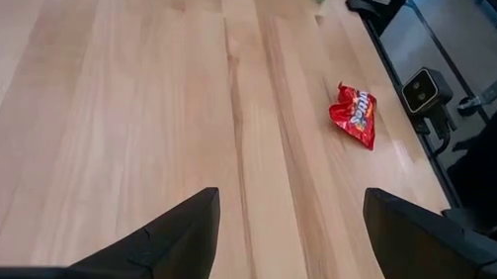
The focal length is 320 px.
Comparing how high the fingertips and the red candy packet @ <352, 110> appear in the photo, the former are lower.
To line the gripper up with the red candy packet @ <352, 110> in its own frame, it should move 8.2 cm right and 2.8 cm down.
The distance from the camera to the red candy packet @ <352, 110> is 35.8 cm.
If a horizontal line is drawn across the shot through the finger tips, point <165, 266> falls below it.
